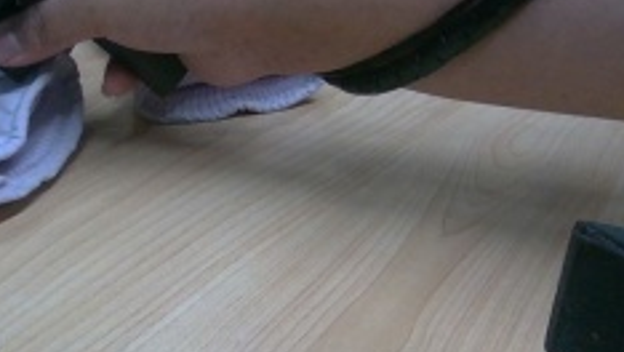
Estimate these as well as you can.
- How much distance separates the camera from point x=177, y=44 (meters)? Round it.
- Approx. 0.24 m
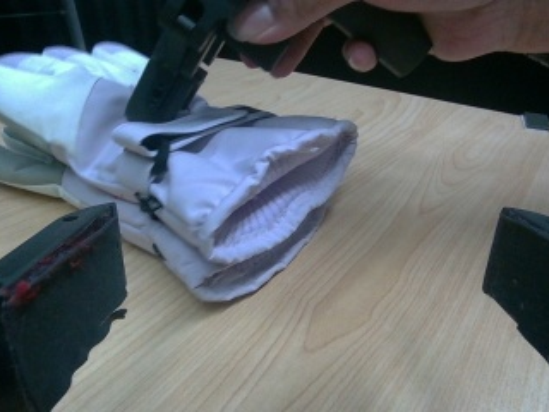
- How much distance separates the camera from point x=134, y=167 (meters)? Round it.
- Approx. 0.17 m
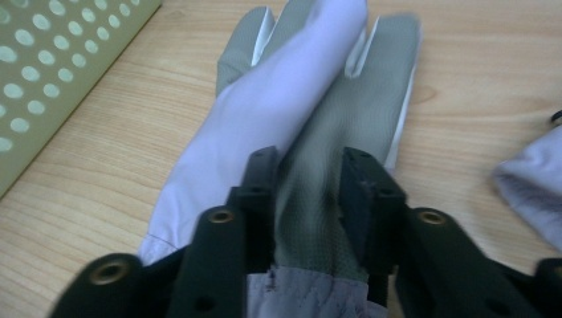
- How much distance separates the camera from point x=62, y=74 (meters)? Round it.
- Approx. 0.20 m
